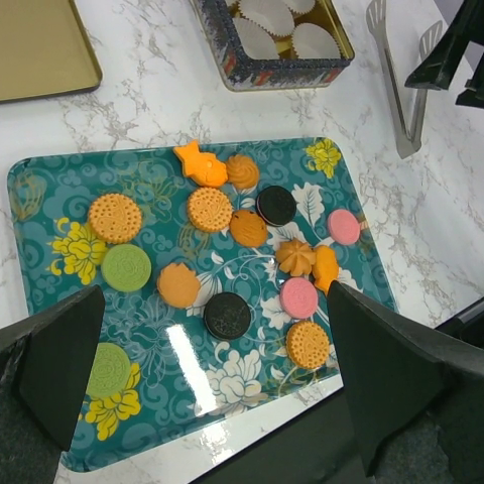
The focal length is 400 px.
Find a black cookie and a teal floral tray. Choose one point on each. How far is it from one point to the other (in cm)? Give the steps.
Black cookie: pixel (226, 315), depth ≈ 37.2 cm
Teal floral tray: pixel (193, 380), depth ≈ 35.6 cm
Gap in the image plane ≈ 6.4 cm
Depth gap = 37.2 − 35.6 = 1.6 cm
Total distance = √(gap in the image plane² + depth gap²) = √(6.4² + 1.6²) = 6.6 cm
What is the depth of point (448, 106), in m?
0.641
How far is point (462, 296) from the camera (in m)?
0.525
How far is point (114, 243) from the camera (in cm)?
35.9
